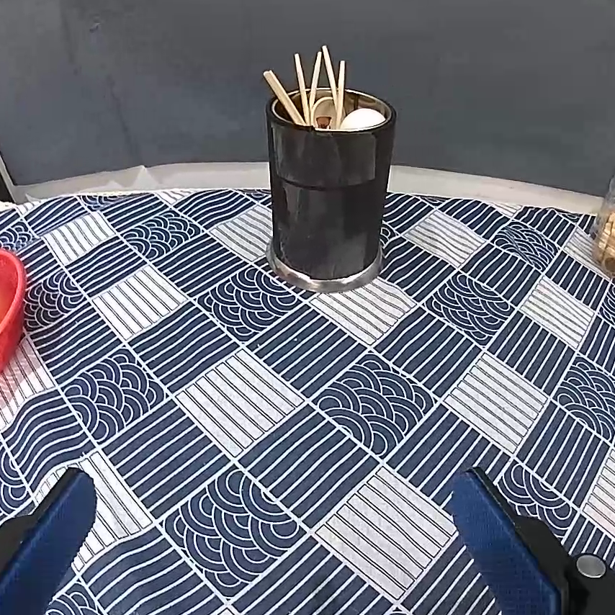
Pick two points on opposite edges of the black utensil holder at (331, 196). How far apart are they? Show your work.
Real span ≈ 9.7 cm
Opposite edges: (271, 191), (386, 191)
Apparent span = 386 - 271 = 115 px
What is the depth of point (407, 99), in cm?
45.5
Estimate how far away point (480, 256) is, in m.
0.436
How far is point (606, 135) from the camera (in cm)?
42.3
